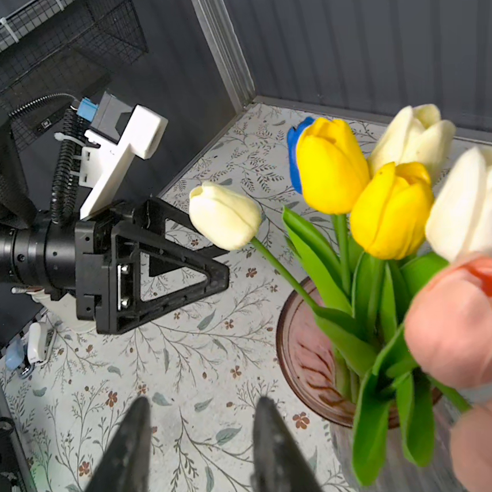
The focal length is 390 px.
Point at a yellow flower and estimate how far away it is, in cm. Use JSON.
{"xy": [392, 206], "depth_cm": 16.6}
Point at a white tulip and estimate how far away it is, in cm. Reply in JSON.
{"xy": [488, 206], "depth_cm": 13.6}
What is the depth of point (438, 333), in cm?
12.7
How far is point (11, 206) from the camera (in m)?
0.264
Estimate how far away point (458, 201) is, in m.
0.141
